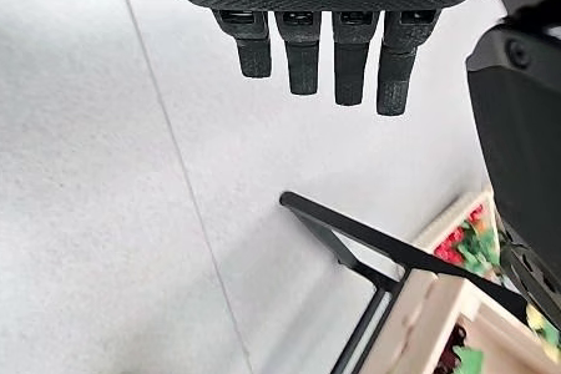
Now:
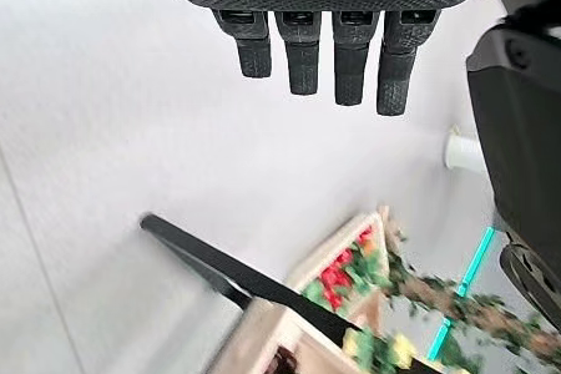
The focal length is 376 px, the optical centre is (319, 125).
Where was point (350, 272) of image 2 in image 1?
[463, 250]
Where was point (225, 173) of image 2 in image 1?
[345, 152]
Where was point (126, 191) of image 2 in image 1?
[266, 170]
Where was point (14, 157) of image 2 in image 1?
[182, 140]
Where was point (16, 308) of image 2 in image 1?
[188, 275]
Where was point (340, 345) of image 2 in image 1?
[523, 318]
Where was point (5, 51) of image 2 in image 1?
[172, 44]
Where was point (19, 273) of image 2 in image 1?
[189, 244]
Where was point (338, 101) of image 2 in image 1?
on the gripper
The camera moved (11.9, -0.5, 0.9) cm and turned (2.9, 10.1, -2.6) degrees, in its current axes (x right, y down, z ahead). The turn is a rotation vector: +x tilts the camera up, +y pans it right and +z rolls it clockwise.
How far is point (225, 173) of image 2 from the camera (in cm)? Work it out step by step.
Same point in image 1: (345, 152)
Lens distortion: small
With the camera's turn undone = (345, 152) rotated by (-2.9, -10.1, 2.6) degrees = (277, 171)
Disparity in x = 277 - 225 = 52 px
Pixels from centre = 277 - 319 = -42 px
Depth = (focal length * move right - pixels from centre * move ahead) / disparity = (376 * 11.9 - (-42) * 0.9) / 52 = (4474.4 - (-37.8)) / 52 = 4512.2 / 52 = 86.8 cm
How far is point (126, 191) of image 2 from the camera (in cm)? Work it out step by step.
Same point in image 1: (266, 170)
Lens distortion: small
With the camera's turn undone = (266, 170) rotated by (-2.9, -10.1, 2.6) degrees = (193, 188)
Disparity in x = 193 - 126 = 67 px
Pixels from centre = 193 - 319 = -126 px
Depth = (focal length * move right - pixels from centre * move ahead) / disparity = (376 * 11.9 - (-126) * 0.9) / 67 = (4474.4 - (-113.4)) / 67 = 4587.8 / 67 = 68.5 cm
